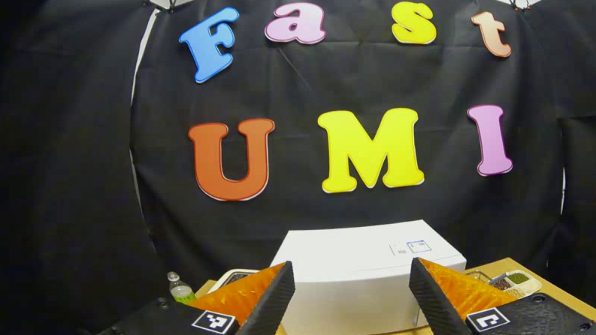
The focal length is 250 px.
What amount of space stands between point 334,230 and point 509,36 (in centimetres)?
120.4

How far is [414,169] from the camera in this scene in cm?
72.1

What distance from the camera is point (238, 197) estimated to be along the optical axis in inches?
30.04

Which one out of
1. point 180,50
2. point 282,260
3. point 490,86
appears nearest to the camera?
point 282,260

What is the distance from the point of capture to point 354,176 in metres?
0.75

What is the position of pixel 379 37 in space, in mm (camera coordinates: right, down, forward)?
(262, -531, 706)

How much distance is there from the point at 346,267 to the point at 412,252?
5.53 inches

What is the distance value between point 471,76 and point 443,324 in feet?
3.08

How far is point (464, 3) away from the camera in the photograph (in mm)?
628

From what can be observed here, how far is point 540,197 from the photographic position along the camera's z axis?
1.938ft

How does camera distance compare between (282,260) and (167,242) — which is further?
(167,242)

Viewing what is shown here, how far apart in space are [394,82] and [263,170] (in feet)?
1.80

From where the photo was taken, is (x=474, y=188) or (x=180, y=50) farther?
(x=180, y=50)

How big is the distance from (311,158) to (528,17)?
141.9 cm

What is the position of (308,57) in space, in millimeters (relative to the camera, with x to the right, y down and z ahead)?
(17, -423, 741)

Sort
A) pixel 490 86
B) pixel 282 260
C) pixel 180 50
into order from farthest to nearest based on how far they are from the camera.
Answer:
pixel 180 50, pixel 490 86, pixel 282 260

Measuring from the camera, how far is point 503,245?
2.111 feet

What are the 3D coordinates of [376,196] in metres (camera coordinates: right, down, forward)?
(0.253, 0.110, 0.748)

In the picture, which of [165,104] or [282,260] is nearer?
[282,260]

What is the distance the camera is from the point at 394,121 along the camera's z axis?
72.3 cm

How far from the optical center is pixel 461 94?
67.1 cm

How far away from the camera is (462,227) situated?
68.2 centimetres

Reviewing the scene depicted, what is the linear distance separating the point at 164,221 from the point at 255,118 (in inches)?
21.34
